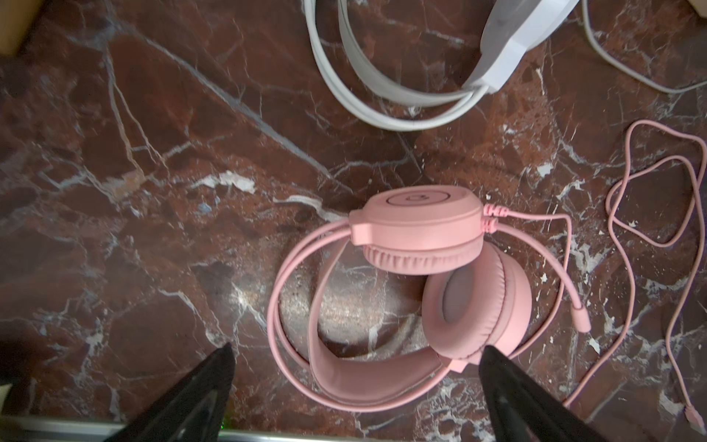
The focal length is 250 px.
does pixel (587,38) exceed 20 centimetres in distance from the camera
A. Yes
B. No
A. Yes
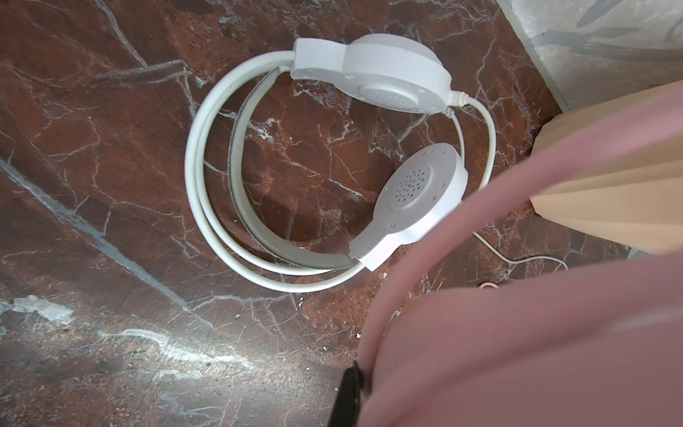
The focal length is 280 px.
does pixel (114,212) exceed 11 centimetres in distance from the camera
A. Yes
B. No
A. Yes
